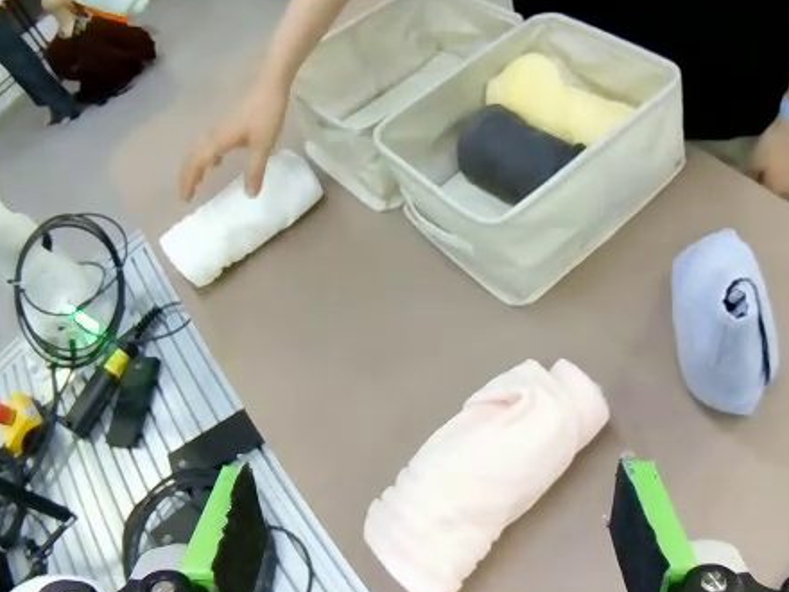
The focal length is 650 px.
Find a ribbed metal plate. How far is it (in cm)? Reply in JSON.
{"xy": [94, 478], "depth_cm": 86.9}
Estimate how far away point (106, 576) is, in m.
0.767
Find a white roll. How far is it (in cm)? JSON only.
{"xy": [225, 230], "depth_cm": 77.5}
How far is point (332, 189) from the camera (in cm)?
85.6
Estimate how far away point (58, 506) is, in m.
0.722
